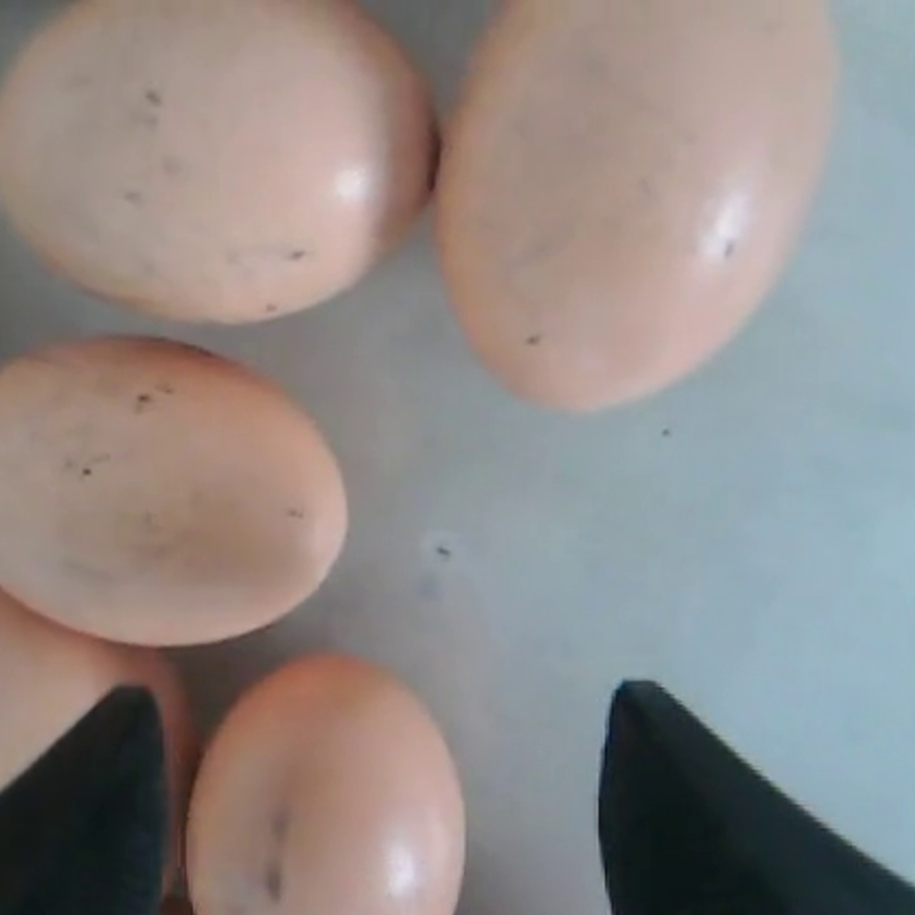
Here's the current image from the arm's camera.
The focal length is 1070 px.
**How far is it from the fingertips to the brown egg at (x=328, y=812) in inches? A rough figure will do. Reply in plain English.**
Distance from the fingertips to the brown egg at (x=328, y=812): 1 inch.

